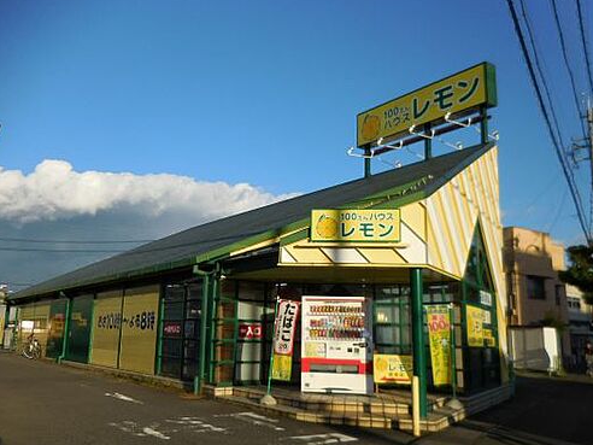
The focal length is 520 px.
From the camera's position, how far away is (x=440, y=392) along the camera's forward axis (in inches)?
494

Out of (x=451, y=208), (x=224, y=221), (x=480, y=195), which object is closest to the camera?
(x=451, y=208)

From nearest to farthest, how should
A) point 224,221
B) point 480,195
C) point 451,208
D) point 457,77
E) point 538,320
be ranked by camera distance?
point 451,208 < point 480,195 < point 457,77 < point 224,221 < point 538,320

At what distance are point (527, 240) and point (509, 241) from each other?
180 centimetres

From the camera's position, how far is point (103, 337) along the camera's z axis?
1751 cm

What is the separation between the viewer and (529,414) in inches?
468

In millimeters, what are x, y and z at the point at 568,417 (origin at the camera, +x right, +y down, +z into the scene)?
(5992, 4310, 11633)

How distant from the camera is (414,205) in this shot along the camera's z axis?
1072cm

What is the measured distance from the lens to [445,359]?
11098 mm

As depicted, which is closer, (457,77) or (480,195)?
(480,195)

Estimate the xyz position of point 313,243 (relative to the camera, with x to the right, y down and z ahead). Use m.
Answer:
(0.35, 0.42, 10.60)

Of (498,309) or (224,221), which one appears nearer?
(498,309)

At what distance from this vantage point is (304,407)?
9956 millimetres

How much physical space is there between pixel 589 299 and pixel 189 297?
53.3ft

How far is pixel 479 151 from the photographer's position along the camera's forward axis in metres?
15.7

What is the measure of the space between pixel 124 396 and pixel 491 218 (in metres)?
11.3

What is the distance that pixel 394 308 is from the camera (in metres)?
13.5

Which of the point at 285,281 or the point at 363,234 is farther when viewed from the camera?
the point at 285,281

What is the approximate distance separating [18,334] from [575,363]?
3252 cm

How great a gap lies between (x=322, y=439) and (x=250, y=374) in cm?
485

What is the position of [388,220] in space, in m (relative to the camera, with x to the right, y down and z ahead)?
(1.81, -0.05, 10.30)

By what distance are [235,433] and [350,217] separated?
4.60 metres

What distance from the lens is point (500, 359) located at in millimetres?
14793
